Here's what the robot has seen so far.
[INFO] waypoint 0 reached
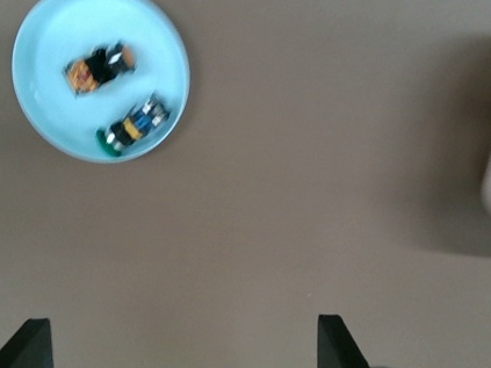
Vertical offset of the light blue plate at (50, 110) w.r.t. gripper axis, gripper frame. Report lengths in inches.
Up by 3.2 inches.

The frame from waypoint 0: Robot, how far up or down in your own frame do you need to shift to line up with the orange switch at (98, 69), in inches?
Up by 4.8 inches.

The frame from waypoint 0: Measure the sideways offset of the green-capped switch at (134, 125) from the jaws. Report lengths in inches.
Left by 2.9 inches.

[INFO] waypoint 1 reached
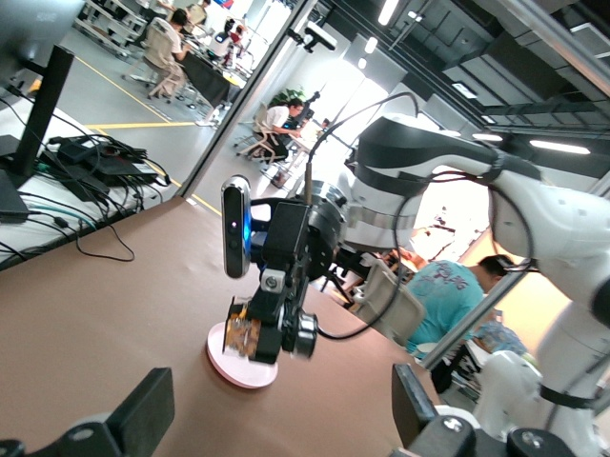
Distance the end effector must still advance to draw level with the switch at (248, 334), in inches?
Approx. 10.4 inches.

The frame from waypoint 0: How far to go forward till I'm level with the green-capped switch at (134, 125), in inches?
Approx. 11.9 inches.

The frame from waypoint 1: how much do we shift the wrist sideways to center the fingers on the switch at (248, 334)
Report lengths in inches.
Left by 2.3 inches.

